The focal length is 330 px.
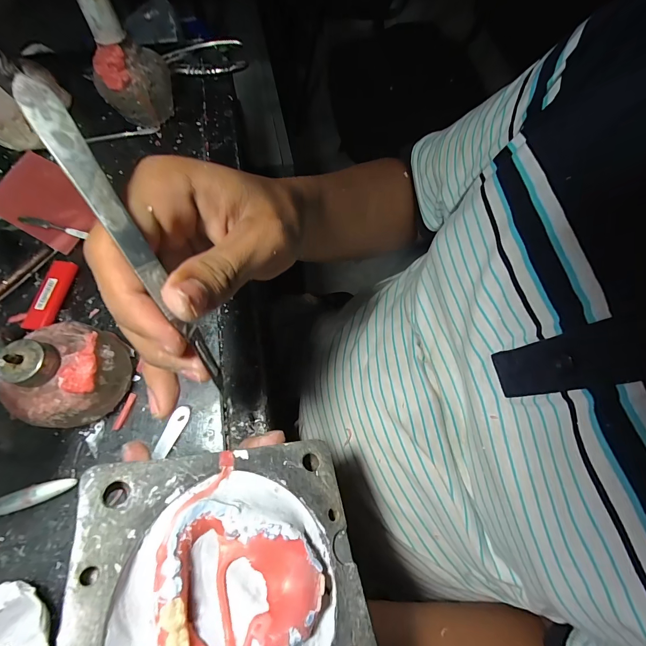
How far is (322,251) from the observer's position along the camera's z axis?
275mm

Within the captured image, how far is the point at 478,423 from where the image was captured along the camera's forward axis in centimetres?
22.9

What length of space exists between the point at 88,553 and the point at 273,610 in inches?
3.34

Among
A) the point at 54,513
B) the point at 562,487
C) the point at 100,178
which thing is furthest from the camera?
the point at 54,513

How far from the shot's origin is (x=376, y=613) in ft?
0.780

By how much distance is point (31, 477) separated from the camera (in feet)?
0.806

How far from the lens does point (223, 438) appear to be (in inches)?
10.33

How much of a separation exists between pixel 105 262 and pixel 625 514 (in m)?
0.267

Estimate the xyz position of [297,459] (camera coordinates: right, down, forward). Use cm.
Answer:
(-1.5, 8.2, 19.6)

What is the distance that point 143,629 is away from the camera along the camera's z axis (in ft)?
0.444

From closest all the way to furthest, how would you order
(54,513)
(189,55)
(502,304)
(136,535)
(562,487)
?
(136,535), (562,487), (502,304), (54,513), (189,55)

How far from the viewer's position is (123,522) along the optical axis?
0.147 metres

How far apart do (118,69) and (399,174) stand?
0.959ft

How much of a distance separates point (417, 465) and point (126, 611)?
0.662 feet

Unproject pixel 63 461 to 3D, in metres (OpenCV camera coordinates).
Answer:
(-0.198, 0.106, 0.251)

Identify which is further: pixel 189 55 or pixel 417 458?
pixel 189 55

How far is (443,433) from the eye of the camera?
25.5 centimetres

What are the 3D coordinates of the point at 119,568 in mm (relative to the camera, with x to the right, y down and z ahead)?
(-85, 103, 138)

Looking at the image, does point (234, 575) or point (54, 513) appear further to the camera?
point (54, 513)

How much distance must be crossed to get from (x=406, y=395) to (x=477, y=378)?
6.1cm

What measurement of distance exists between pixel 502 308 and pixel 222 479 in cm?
20.2

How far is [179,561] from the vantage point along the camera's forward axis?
5.78 inches

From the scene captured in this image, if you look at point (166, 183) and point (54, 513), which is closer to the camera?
point (166, 183)
